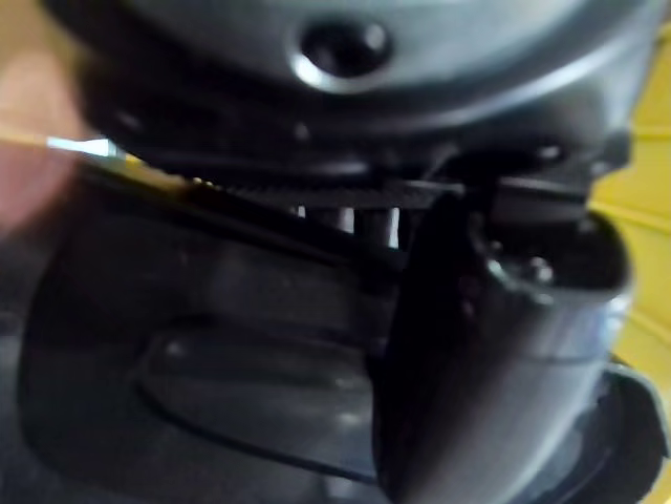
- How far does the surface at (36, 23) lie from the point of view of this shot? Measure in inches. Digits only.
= 3
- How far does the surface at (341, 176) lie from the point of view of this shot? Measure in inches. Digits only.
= 2
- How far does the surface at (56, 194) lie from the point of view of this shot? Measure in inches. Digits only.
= 3
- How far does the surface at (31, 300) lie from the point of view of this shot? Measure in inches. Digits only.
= 3
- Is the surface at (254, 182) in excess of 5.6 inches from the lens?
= nope
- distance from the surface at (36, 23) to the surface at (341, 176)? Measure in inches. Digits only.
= 3
